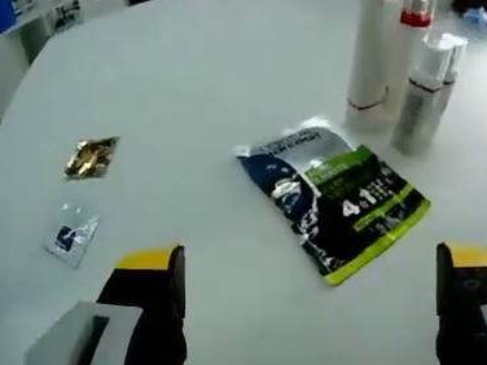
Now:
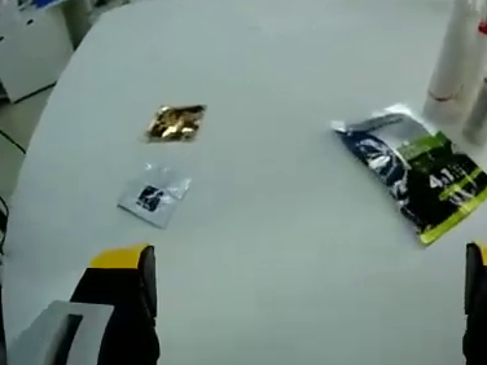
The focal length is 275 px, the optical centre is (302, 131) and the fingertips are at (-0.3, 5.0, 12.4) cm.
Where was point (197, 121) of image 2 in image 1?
[109, 155]
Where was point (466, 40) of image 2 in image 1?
[385, 35]
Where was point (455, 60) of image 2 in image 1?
[373, 60]
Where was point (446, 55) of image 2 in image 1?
[360, 55]
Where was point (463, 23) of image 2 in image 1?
[377, 16]
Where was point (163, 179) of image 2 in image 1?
[76, 219]
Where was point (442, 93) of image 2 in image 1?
[362, 101]
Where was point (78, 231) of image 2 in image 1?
[13, 272]
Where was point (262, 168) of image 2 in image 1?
[163, 204]
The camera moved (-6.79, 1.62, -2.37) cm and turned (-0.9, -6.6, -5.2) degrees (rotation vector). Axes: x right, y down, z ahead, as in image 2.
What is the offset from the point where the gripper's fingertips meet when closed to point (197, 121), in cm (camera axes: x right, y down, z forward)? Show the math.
In image 1: (109, 155)
Lens distortion: too large to triangulate
Estimated depth: about 30.1 cm
Right of the camera: about -12.2 cm
Down from the camera: about -1.2 cm
Offset = (right, down, depth) - fingertips = (-12.2, -1.2, 30.1) - (-0.3, 5.0, 12.4) = (-11.9, -6.2, 17.7) cm
Between the fingers? no
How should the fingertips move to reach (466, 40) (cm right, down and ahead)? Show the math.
In image 1: (385, 35)
Lens distortion: too large to triangulate
Estimated depth: about 24.4 cm
Right of the camera: about 17.5 cm
Down from the camera: about -9.7 cm
Offset = (right, down, depth) - fingertips = (17.5, -9.7, 24.4) - (-0.3, 5.0, 12.4) = (17.8, -14.7, 12.0) cm
Between the fingers? no
